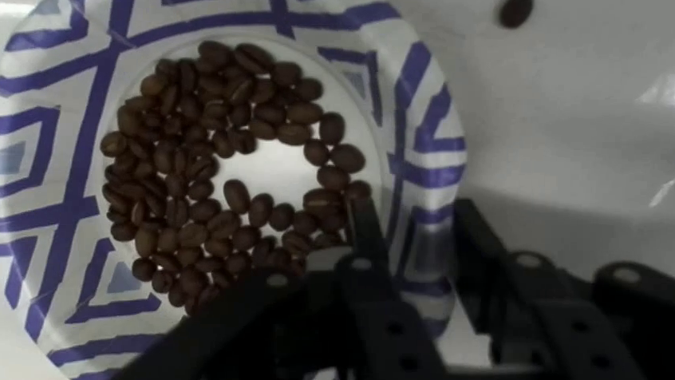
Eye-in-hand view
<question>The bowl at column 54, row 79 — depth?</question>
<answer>Around 17.5 centimetres.</answer>
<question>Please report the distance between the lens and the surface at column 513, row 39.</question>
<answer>The depth is 17.9 centimetres.</answer>
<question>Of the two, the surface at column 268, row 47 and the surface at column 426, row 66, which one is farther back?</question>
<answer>The surface at column 268, row 47 sits farther back.</answer>
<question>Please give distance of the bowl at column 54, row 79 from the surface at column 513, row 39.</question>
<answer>It comes to 14.1 centimetres.</answer>
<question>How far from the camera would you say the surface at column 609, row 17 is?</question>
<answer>The camera is 17.4 centimetres from the surface at column 609, row 17.</answer>
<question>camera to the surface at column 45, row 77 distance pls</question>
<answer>17.3 centimetres.</answer>
